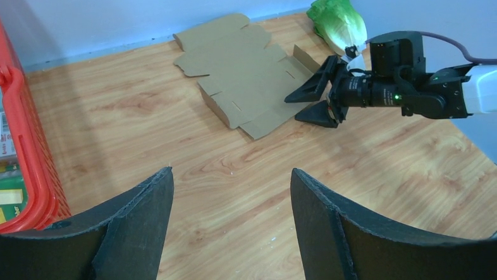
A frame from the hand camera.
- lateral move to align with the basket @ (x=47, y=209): Left 0.135m.
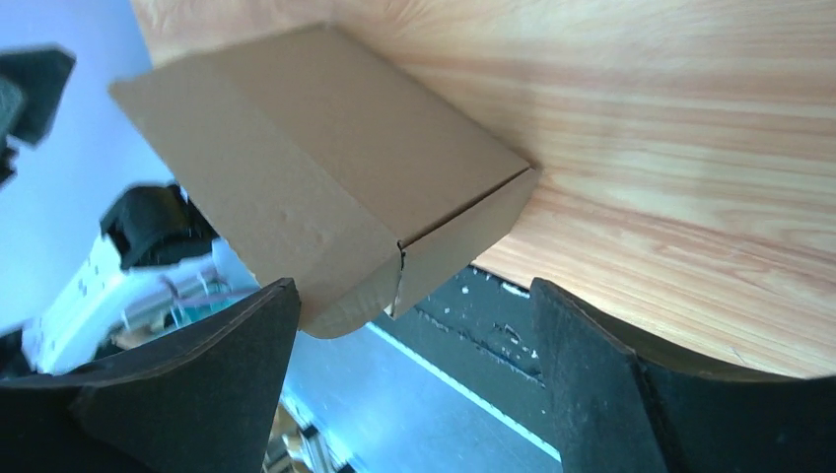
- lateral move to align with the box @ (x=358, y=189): Left 0.018m.
